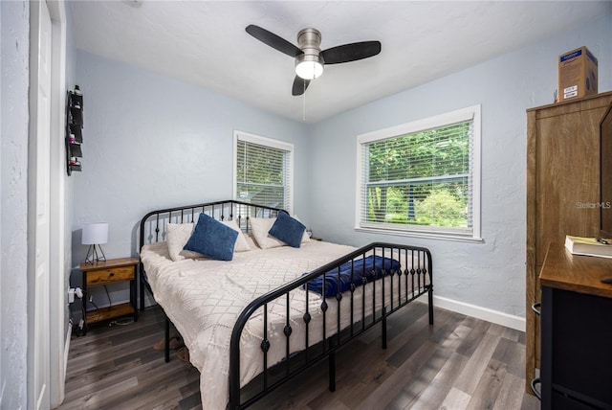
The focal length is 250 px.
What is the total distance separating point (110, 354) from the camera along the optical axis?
79.2 inches

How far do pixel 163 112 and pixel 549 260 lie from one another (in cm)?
368

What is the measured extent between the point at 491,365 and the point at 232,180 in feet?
11.2

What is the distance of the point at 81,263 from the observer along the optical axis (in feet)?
7.88

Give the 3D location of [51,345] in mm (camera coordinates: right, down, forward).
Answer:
(-1465, 805, 1452)

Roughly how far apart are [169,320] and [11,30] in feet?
5.88

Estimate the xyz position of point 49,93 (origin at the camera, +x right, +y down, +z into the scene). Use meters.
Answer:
(-1.48, -0.64, 1.46)

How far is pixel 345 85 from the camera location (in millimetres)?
3197

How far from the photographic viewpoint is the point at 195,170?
10.9 feet

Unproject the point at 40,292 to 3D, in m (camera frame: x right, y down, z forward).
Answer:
(-1.41, 0.47, 1.34)

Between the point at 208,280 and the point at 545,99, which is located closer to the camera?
the point at 208,280

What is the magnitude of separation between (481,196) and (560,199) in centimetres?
120

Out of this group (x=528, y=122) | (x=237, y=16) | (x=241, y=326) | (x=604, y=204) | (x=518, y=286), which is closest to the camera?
(x=241, y=326)

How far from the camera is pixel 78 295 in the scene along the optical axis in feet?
7.23

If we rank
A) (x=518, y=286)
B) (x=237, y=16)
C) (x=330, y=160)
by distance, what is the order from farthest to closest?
(x=330, y=160), (x=518, y=286), (x=237, y=16)

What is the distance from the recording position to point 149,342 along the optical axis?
86.9 inches

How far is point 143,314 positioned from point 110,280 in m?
0.60

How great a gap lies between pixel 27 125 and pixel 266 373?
1.32 meters

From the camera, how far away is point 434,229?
3082 mm

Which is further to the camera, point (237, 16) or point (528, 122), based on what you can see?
point (237, 16)

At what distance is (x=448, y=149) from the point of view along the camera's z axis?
299 centimetres

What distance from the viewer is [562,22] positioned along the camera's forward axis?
2123 millimetres

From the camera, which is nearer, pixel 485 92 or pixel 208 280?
pixel 208 280
